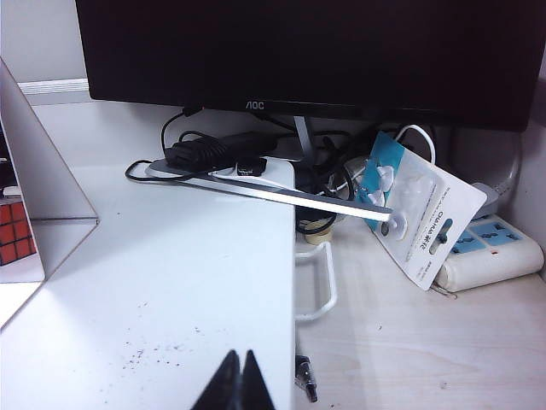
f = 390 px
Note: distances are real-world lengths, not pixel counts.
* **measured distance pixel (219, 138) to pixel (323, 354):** 32.9 cm
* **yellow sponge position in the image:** can't see any yellow sponge
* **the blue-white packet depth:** 37.4 cm
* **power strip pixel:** (490, 251)
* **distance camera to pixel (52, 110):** 61.6 cm
